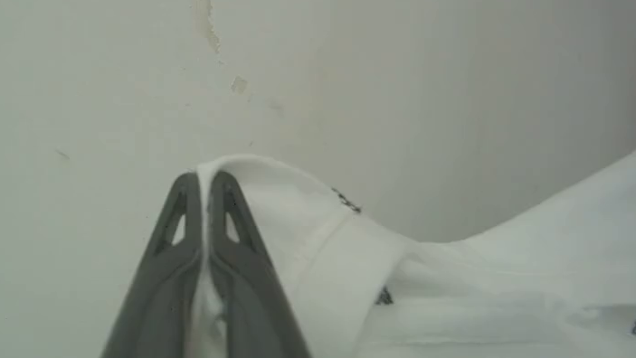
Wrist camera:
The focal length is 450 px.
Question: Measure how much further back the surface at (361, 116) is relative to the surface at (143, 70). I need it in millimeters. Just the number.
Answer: 119

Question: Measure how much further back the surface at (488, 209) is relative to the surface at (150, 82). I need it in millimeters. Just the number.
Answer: 226

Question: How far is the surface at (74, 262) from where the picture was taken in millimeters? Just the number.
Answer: 365

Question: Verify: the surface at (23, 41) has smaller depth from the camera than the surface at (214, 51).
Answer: yes

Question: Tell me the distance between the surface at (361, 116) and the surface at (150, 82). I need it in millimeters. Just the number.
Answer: 227

